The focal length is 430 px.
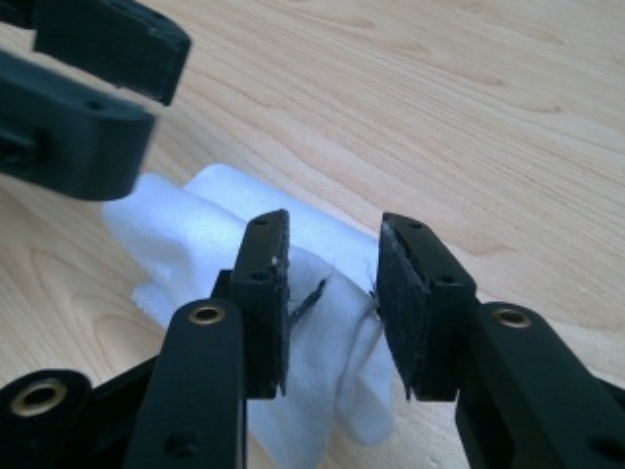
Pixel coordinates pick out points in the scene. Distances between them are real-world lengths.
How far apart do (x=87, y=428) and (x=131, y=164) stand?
55 millimetres

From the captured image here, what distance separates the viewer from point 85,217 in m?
0.185

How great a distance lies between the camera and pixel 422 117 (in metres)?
0.223

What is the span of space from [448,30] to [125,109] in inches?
9.34

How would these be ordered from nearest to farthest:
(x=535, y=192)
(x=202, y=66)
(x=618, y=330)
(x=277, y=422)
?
(x=277, y=422)
(x=618, y=330)
(x=535, y=192)
(x=202, y=66)

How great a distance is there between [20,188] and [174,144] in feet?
0.237

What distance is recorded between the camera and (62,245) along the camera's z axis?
0.177 meters

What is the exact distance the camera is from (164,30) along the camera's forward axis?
0.116 m

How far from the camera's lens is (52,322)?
0.159 metres

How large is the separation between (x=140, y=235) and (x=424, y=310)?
0.292 feet

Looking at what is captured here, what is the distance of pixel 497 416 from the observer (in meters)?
0.066

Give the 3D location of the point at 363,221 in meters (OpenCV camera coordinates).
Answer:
(0.022, -0.006, 0.187)

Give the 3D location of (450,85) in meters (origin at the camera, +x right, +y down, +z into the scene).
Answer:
(0.075, -0.081, 0.236)

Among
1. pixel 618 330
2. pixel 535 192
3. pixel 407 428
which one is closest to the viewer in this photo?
pixel 407 428

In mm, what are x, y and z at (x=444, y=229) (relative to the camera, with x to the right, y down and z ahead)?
(57, -2, 186)

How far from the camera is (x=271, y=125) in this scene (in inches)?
8.55

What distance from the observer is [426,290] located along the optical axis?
75 mm

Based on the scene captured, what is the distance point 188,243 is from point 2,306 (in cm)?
10.9

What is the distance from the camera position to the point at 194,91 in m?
0.230

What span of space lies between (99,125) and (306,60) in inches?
7.36

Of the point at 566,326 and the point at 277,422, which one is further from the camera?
the point at 566,326

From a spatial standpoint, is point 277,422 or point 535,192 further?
point 535,192

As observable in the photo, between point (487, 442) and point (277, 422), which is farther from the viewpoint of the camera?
point (277, 422)
